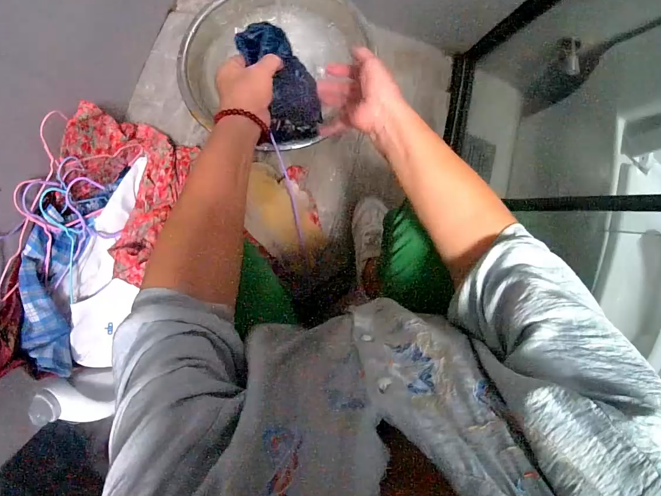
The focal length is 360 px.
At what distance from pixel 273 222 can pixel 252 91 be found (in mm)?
389

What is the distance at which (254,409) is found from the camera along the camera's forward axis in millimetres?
203

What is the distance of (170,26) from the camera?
0.678 metres

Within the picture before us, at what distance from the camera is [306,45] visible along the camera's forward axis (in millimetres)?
679

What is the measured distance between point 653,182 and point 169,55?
100.7cm

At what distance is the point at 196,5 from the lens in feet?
2.230

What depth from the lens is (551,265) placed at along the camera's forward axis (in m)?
0.263

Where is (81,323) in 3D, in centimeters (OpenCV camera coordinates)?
(-44.3, 13.9, 52.0)

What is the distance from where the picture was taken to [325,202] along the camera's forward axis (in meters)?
0.759

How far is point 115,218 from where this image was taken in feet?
1.853

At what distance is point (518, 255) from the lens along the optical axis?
27.3cm

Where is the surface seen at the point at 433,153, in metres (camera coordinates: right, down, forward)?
(0.101, -0.092, 0.335)

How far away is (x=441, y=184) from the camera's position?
1.090 ft

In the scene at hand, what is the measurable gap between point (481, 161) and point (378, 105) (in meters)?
0.571

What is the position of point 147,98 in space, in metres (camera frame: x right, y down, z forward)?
(-0.418, -0.337, 0.691)
